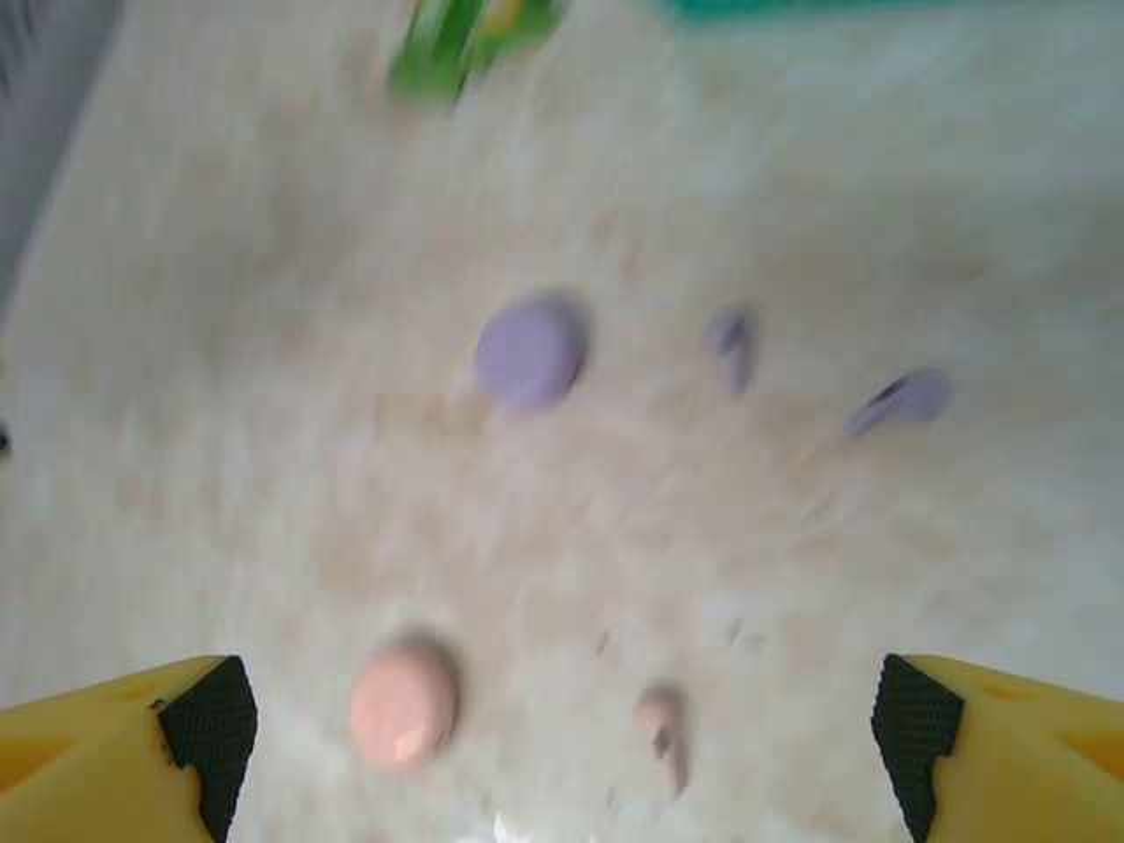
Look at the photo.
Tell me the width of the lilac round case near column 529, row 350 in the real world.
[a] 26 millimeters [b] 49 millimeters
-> [b] 49 millimeters
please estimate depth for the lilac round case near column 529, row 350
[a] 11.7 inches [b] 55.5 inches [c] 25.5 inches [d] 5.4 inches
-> [a] 11.7 inches
